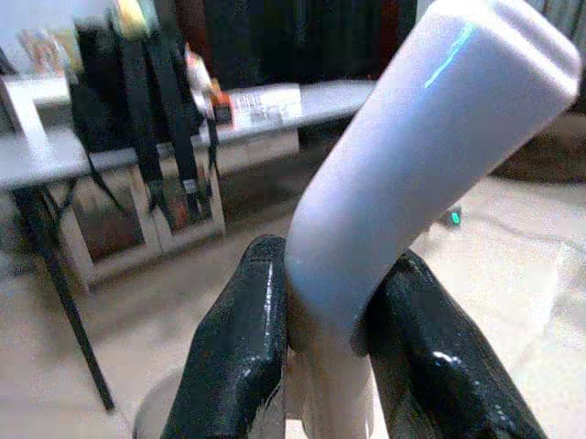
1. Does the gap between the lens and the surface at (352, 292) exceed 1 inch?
Yes.
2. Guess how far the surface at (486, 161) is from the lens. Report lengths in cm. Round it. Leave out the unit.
6
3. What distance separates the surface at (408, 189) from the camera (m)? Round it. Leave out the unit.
0.06
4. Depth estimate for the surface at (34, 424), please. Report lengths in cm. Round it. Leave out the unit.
92
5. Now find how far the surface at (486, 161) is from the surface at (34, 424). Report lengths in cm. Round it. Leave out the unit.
121
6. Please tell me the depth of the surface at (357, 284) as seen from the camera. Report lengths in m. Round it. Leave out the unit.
0.07
